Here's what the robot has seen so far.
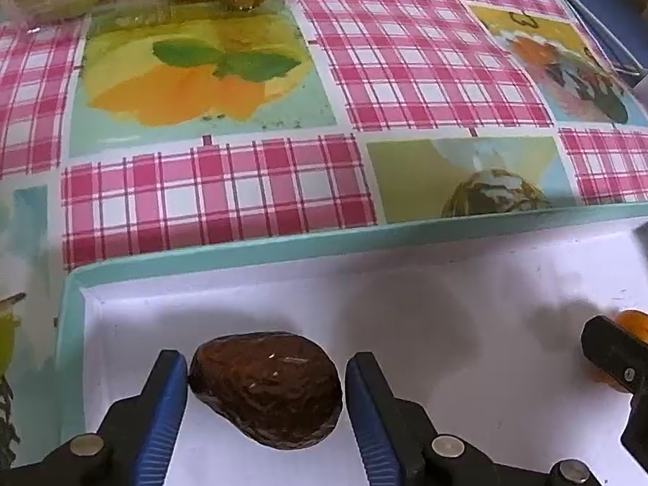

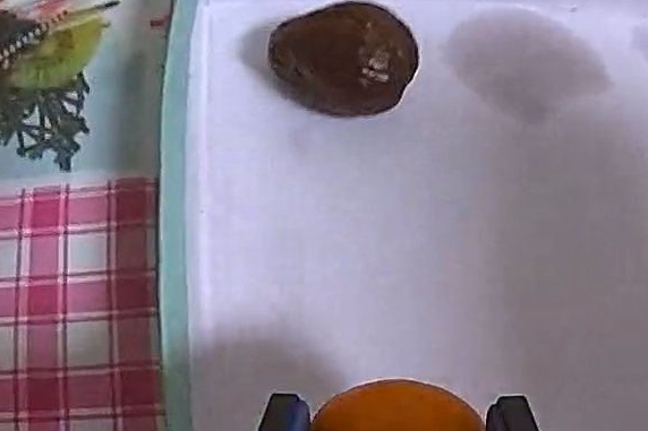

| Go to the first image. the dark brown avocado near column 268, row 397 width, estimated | 4.1cm |
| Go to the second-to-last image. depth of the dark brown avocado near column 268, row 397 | 10.7cm |
